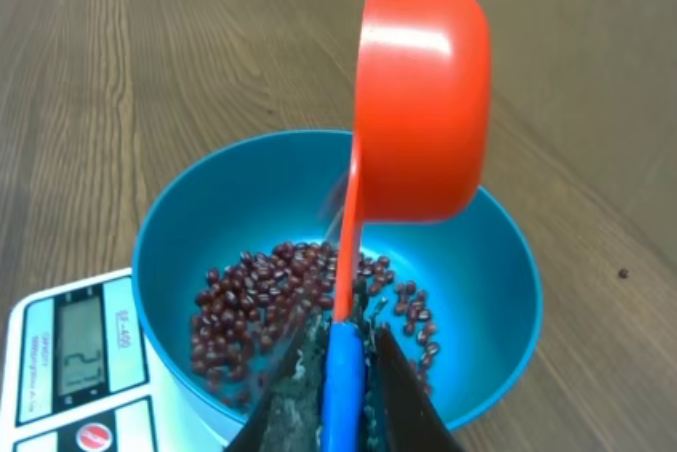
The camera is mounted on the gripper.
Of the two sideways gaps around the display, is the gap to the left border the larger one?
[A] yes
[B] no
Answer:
[B]
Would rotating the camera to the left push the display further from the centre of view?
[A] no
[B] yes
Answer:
[A]
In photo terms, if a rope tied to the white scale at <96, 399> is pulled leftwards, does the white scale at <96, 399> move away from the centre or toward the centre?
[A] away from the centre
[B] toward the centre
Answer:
[A]
